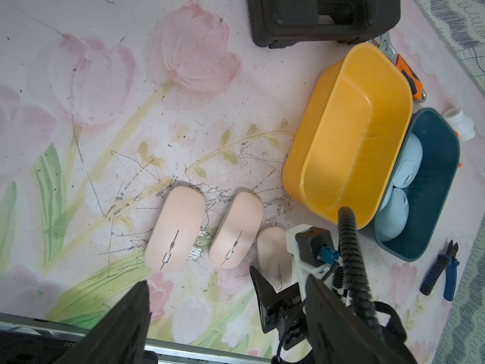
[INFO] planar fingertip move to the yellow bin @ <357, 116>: right 0.24m and up 0.01m
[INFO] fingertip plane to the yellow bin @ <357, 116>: 0.32m
